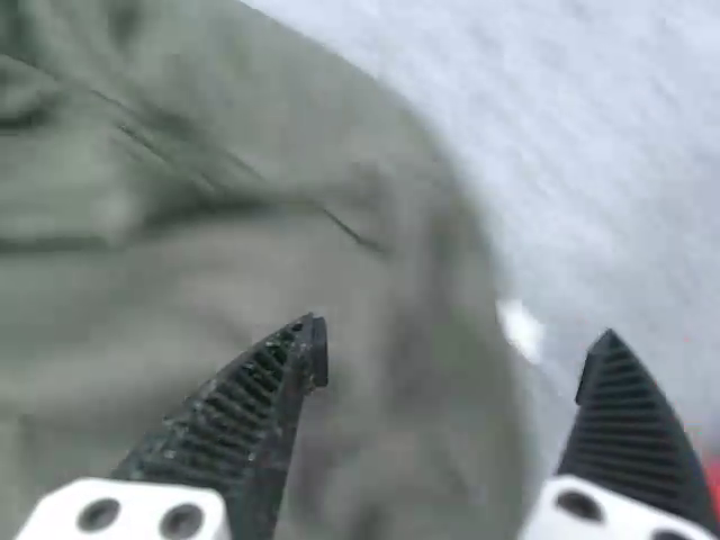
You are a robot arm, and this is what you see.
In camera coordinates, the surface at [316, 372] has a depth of 12.7 centimetres.
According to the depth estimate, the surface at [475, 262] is 18.1 centimetres from the camera.
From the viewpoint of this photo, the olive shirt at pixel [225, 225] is 18.0 centimetres away.
